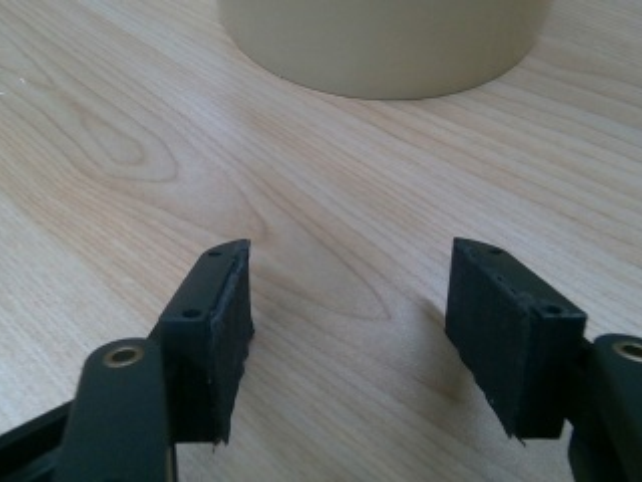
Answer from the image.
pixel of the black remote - Black remote not found
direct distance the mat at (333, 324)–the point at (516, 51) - Mat not found
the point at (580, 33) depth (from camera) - 17 cm
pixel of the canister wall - (384, 47)
